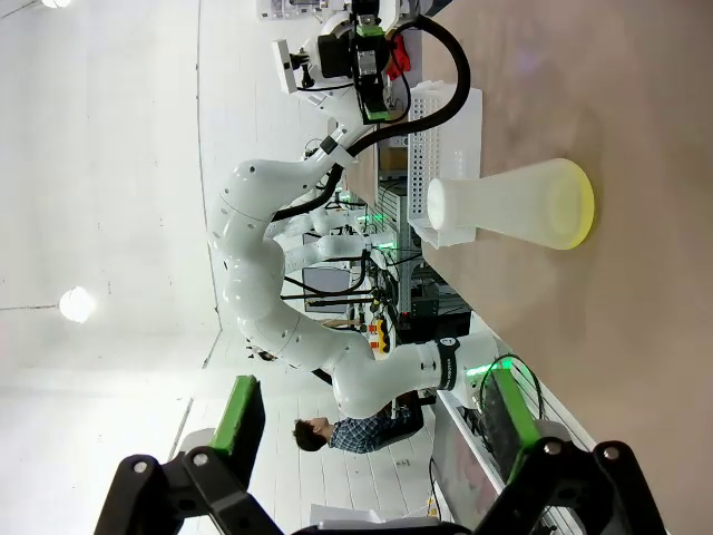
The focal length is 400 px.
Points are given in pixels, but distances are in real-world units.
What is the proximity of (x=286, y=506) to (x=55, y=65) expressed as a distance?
5.501 metres

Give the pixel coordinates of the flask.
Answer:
(506, 203)

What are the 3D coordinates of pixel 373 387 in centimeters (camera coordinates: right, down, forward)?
(3.2, 23.8, 82.1)

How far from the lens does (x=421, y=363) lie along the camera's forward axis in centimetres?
87.9

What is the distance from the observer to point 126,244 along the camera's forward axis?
14.681 ft

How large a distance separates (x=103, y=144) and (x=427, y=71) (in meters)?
4.680

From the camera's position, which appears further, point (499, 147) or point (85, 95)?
point (85, 95)

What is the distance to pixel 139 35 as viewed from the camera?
3719 millimetres

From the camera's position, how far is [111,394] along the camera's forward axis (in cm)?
355.4

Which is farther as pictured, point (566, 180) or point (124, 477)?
point (566, 180)

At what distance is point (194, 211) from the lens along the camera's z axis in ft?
14.876

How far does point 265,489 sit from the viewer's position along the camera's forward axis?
2606mm

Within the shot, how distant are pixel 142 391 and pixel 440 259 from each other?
389.4 centimetres

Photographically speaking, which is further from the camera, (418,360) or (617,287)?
(418,360)

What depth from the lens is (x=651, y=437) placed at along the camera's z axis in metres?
0.288

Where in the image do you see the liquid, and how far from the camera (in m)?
(575, 203), 0.407 m

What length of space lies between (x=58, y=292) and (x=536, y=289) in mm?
5808

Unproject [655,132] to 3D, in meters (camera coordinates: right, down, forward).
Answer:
(0.265, -0.126, 0.274)

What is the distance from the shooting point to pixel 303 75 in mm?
502
